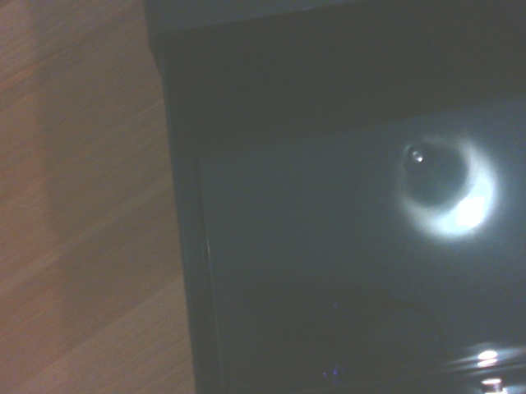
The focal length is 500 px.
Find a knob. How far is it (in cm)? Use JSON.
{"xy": [434, 169], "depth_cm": 27.9}
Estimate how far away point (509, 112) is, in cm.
28.4
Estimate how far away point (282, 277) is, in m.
0.27
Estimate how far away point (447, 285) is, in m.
0.27
